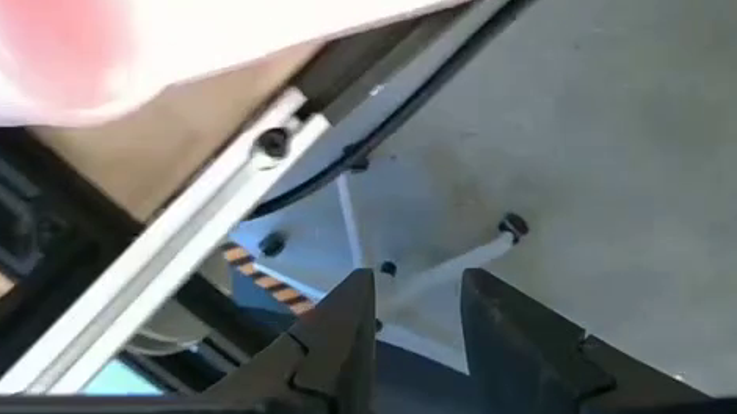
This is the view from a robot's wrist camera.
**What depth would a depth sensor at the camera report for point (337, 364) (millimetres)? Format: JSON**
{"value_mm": 64}

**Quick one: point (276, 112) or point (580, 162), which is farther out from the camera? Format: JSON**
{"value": "point (580, 162)"}

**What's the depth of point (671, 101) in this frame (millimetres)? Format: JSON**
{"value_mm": 921}

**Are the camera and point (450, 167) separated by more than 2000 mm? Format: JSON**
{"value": false}

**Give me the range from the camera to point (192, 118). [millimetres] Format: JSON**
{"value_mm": 190}

